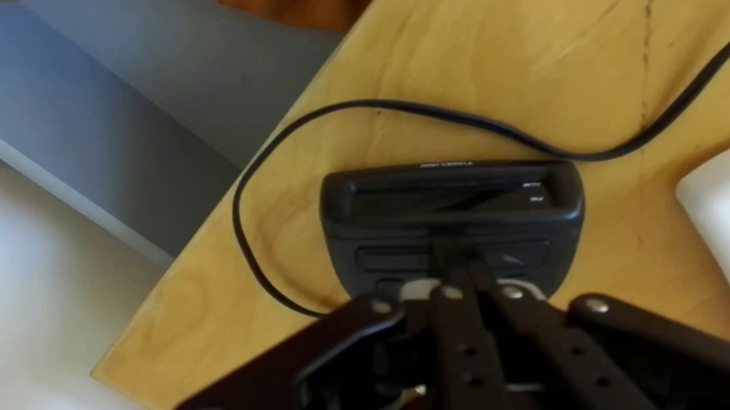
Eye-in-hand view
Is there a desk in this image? Yes
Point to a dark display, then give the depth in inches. (449, 199), 7.8 inches
